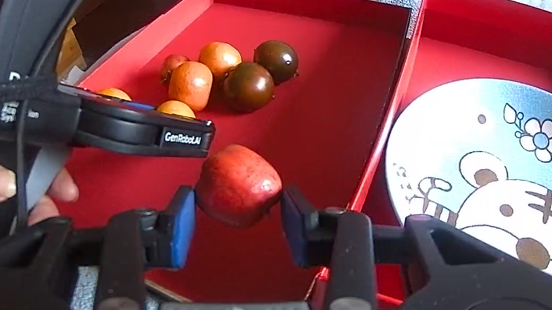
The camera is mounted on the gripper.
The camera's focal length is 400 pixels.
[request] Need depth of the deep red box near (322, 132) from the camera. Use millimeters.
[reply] Around 290 millimeters
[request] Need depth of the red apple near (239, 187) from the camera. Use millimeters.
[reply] Around 133 millimeters
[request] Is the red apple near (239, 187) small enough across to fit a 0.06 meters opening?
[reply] Yes
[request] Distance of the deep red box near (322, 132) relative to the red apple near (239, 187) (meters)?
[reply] Around 0.17 meters
